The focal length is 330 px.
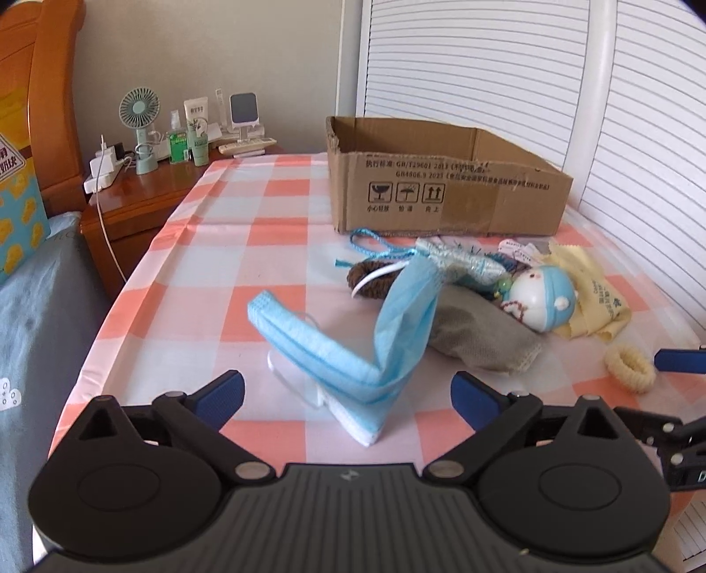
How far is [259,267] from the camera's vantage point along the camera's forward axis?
26.1cm

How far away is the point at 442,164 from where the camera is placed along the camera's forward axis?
26.0 cm

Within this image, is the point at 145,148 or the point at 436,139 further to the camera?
the point at 145,148

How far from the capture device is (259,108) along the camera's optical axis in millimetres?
873

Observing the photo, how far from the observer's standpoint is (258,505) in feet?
0.159

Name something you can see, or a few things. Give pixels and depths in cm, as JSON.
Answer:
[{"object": "mask", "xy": [347, 370], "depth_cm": 12.7}]

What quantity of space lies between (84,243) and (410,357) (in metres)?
0.690

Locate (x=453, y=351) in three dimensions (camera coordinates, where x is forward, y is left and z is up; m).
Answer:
(0.185, -0.062, -0.033)

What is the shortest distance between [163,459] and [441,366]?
163 mm

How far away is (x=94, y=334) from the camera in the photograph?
0.467 m

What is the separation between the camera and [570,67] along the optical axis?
370 mm

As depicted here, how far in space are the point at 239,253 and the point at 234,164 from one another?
0.880 feet

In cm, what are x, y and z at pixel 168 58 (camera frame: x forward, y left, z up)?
(63.0, 50.2, 66.1)

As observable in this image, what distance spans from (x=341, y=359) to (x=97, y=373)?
0.166 meters

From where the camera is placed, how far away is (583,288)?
220mm

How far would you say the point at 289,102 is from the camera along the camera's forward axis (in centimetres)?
90.4

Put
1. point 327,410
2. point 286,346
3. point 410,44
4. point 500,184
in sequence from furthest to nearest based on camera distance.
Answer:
point 410,44 → point 500,184 → point 327,410 → point 286,346

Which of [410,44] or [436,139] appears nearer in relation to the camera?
[436,139]
